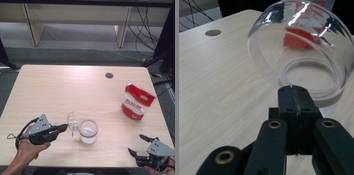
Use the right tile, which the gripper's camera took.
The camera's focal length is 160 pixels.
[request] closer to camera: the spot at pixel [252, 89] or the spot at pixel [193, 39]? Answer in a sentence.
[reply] The spot at pixel [252, 89] is closest.
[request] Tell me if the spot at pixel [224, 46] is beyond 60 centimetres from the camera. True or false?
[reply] False
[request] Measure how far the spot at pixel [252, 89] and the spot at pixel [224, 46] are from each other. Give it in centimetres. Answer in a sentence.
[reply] The distance is about 18.7 centimetres.
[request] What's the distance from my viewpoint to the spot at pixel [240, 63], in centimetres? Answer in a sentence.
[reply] It's 36.6 centimetres away.
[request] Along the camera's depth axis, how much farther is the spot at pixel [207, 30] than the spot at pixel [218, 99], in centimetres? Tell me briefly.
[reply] Approximately 22.3 centimetres.
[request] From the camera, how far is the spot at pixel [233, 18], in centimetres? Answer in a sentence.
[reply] The spot at pixel [233, 18] sits about 58.8 centimetres away.
